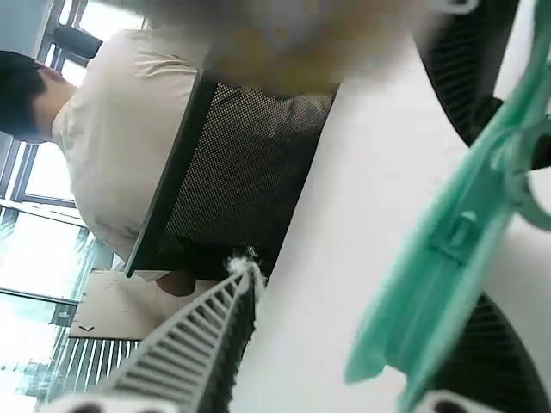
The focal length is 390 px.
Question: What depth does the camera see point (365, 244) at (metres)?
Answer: Approx. 0.350 metres

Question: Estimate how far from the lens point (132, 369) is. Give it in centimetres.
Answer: Approx. 8.4 centimetres

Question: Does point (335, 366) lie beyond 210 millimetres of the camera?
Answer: Yes

